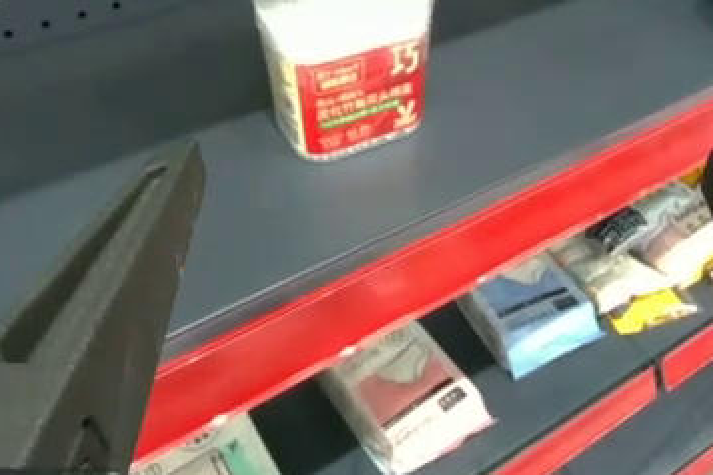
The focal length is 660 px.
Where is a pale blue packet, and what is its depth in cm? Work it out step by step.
Position in the image: (532, 314)
Edges: (483, 339), (579, 291)
Span in the image = √((579 − 483)² + (339 − 291)²) = 107 px
Physical span ≈ 12.7 cm
Depth = focal length × physical span ÷ span in the image = 660 × 12.7 ÷ 107 = 78.3 cm
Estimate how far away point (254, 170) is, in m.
0.39
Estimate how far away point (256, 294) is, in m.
0.32
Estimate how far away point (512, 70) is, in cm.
45.4
